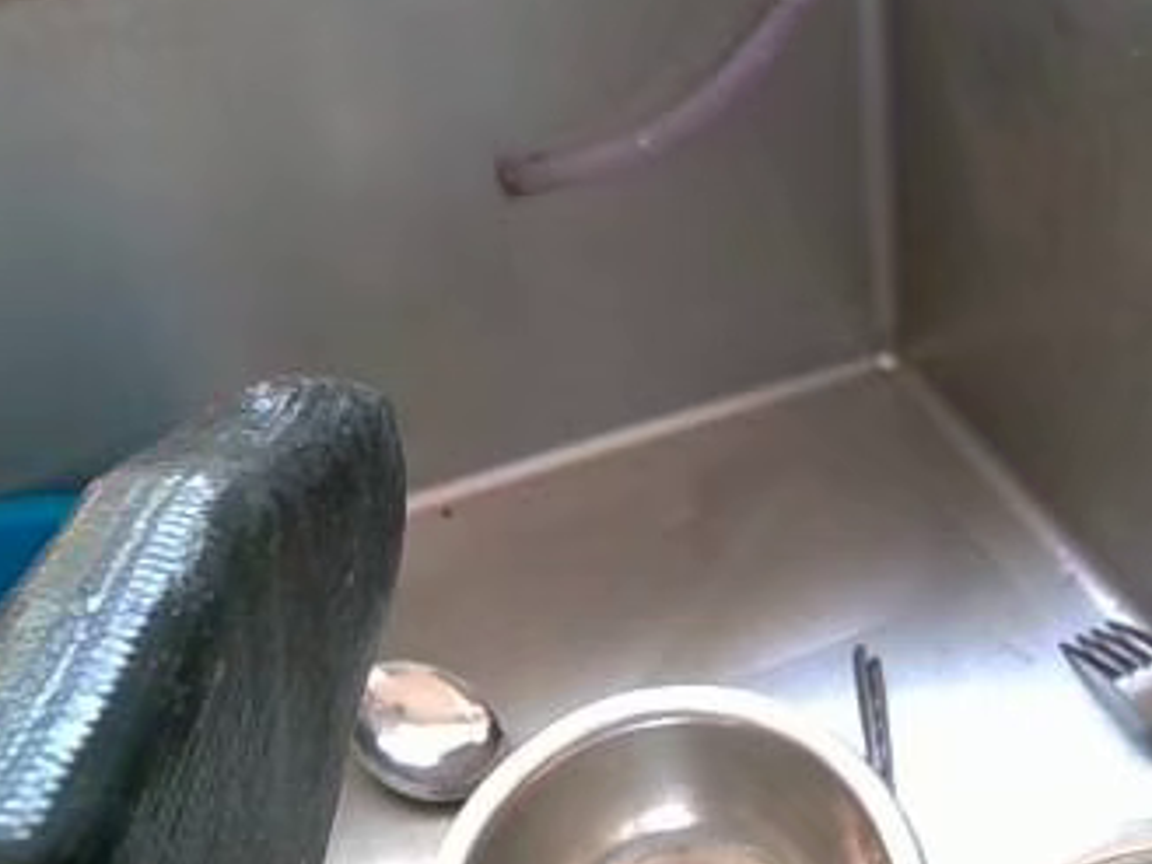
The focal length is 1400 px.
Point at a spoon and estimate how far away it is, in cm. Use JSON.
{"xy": [425, 736], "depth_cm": 43.4}
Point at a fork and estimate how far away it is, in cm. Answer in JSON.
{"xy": [1132, 669], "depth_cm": 42.7}
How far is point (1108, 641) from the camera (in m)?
0.441
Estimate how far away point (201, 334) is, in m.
0.476
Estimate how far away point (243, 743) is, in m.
0.070
